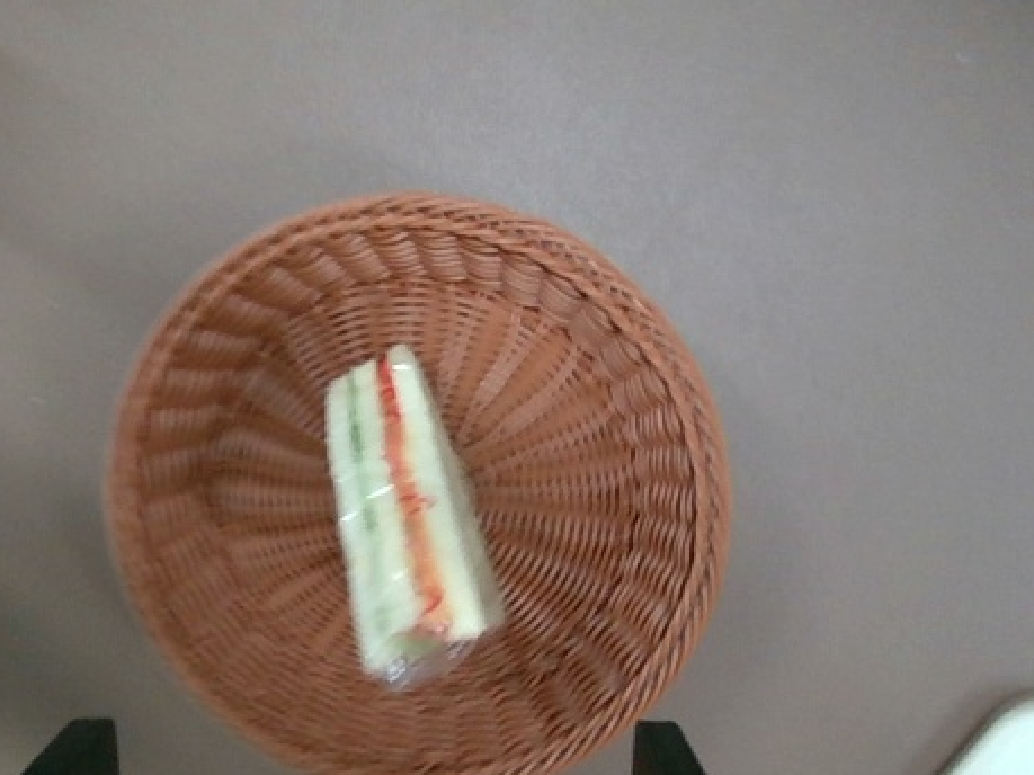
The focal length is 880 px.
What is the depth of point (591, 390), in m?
0.433
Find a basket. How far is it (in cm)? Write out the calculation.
Position in the image: (622, 352)
Edges: (213, 704), (632, 285)
Span in the image = √((632 - 213)² + (704 - 285)²) = 593 px
True span ≈ 28.7 cm
Distance from the camera = focal length × true span / span in the image = 880 × 28.7 / 593 = 42.6 cm
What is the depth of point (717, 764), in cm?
48.1
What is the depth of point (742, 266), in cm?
42.7
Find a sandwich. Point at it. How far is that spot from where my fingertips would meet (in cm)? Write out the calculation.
Where the fingertips would meet: at (382, 733), depth ≈ 16.3 cm
Sandwich: at (402, 517), depth ≈ 36.9 cm
Ahead = object depth - fingertip depth = 36.9 - 16.3 = 20.6 cm
Right of the fingertips ≈ -0.7 cm
Down from the fingertips ≈ -2.6 cm
Straight-line distance = √(ahead² + right² + down²) = √(20.6² + (-0.7)² + (-2.6)²) = 20.8 cm
